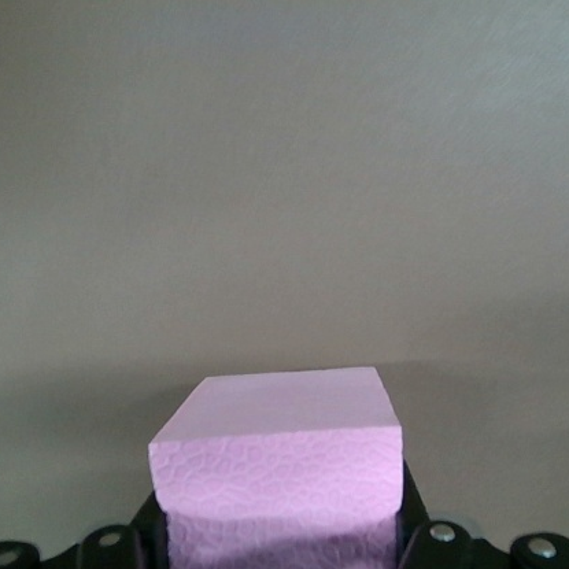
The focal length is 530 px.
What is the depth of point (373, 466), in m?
0.12
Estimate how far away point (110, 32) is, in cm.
20.2
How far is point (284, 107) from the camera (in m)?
0.20
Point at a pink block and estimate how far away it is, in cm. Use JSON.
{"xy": [277, 465], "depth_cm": 12.2}
